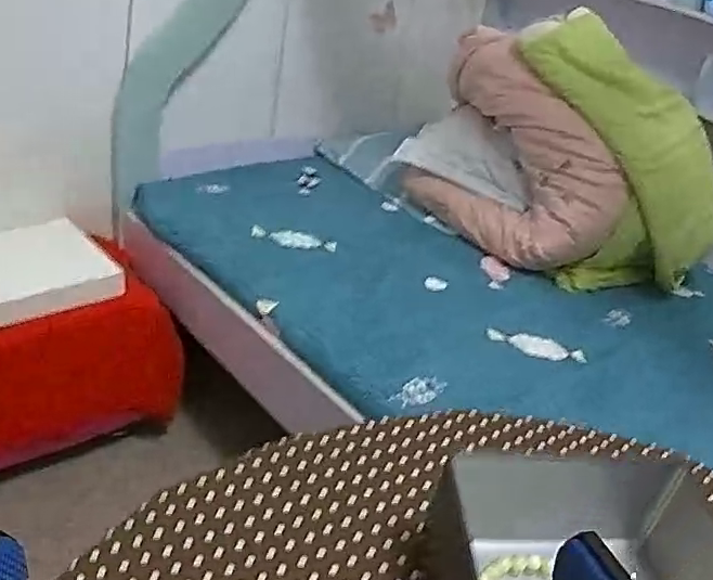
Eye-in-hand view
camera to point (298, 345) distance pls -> 1013 mm
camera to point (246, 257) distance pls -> 1199 mm
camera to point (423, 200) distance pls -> 1494 mm
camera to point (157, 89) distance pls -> 1345 mm
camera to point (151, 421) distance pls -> 1364 mm
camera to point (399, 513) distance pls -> 353 mm
